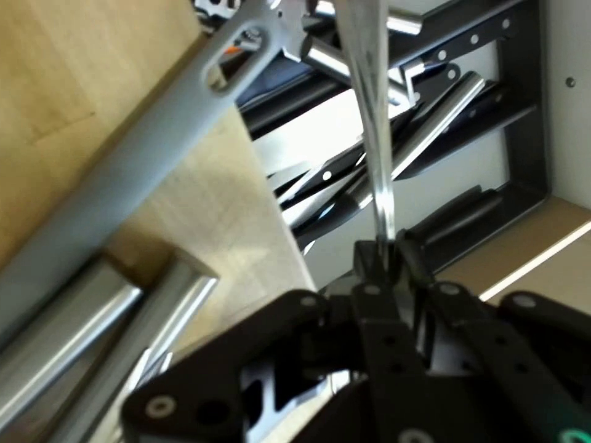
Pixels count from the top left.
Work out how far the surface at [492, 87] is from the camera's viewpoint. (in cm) Roughly 44.0 centimetres from the viewpoint.
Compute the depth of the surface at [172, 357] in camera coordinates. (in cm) That's 20.3 centimetres.
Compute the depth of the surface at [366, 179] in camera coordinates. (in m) Approximately 0.409 metres.
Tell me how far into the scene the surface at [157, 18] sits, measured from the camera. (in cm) Its depth is about 15.1 centimetres.
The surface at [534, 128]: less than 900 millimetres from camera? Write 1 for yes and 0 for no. 1
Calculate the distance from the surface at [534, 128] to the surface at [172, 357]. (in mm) 422 millimetres or so.
